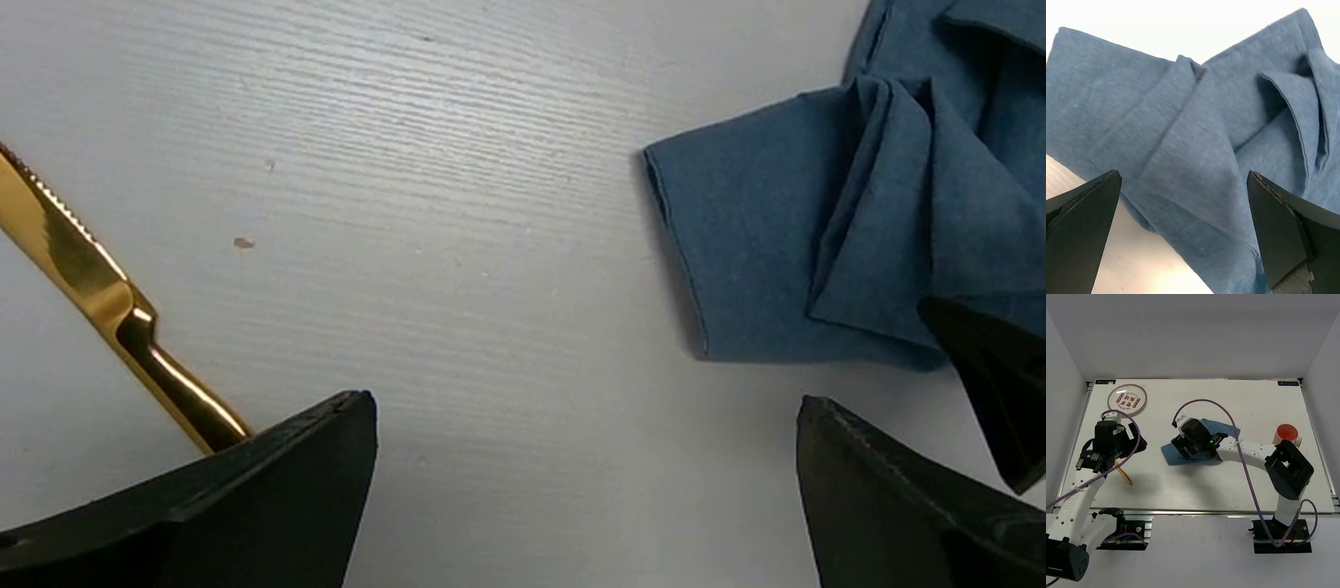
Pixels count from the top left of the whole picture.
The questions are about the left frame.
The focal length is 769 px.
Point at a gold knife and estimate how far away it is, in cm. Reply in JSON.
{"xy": [88, 290], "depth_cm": 25.7}
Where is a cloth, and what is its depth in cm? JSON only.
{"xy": [918, 222], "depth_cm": 32.1}
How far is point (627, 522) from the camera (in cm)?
33.6
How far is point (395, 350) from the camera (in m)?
0.295
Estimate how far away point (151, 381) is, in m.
0.266
